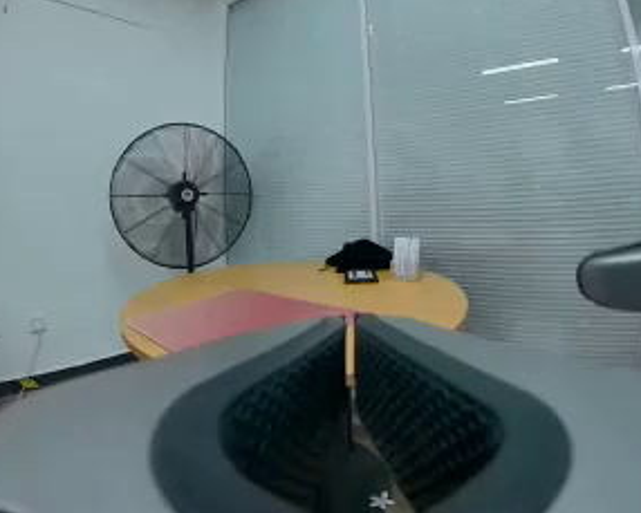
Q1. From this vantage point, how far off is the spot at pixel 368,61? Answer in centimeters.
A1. roughly 132.7 cm

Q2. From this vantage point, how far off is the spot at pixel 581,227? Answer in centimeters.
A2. roughly 98.7 cm

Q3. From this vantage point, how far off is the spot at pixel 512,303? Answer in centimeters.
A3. roughly 119.2 cm

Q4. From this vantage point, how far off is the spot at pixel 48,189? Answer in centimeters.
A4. roughly 146.7 cm

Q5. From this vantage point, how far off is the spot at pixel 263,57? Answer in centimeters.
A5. roughly 169.8 cm

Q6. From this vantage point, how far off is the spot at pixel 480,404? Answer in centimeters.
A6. roughly 7.2 cm

